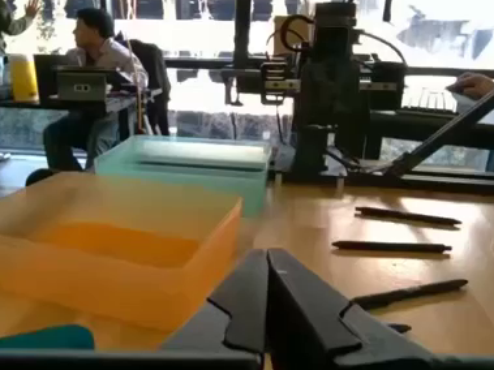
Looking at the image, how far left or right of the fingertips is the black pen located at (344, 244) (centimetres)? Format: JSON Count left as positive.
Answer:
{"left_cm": -13.6}
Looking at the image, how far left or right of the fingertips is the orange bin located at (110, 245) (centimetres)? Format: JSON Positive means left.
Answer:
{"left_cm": 15.8}
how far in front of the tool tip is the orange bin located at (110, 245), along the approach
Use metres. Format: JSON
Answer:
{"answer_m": 0.373}
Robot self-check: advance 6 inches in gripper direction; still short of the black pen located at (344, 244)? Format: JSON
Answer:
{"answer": true}
